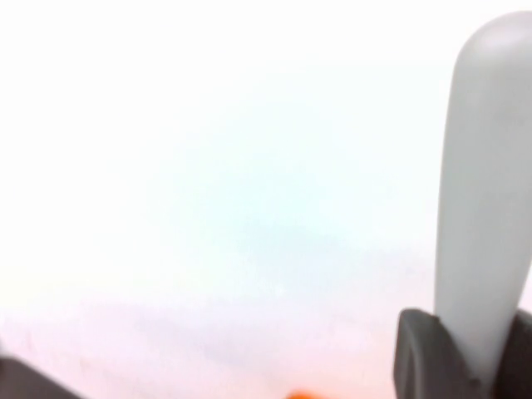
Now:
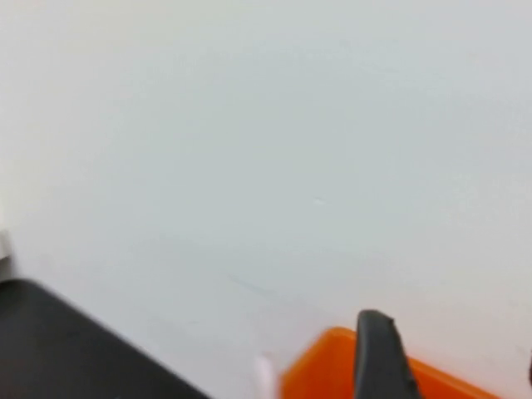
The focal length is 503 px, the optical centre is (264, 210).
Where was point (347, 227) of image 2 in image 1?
[301, 301]
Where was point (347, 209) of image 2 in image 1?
[300, 286]
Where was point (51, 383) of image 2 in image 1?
out of view
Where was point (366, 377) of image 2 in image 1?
on the gripper
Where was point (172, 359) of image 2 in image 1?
out of view
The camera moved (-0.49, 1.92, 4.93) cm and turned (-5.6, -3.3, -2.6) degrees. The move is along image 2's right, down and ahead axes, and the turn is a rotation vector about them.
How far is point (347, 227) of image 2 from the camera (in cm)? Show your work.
In image 1: (301, 301)
Lens distortion: small
Corrected for the turn = (301, 301) rotated by (5.6, 3.3, 2.6) degrees = (327, 254)
Parallax in y = 254 - 227 = 27 px
Pixels from centre = 254 - 210 = 44 px
Depth = (focal length * move down - pixels from centre * move ahead) / parallax = (503 * 1.92 - 44 * 4.93) / 27 = (965.76 - 216.92) / 27 = 748.84 / 27 = 27.7 cm
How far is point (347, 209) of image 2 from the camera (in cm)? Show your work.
In image 1: (300, 286)
Lens distortion: small
Corrected for the turn = (300, 286) rotated by (5.6, 3.3, 2.6) degrees = (326, 239)
Parallax in y = 239 - 209 = 30 px
Pixels from centre = 239 - 210 = 29 px
Depth = (focal length * move down - pixels from centre * move ahead) / parallax = (503 * 1.92 - 29 * 4.93) / 30 = (965.76 - 142.97) / 30 = 822.79 / 30 = 27.4 cm
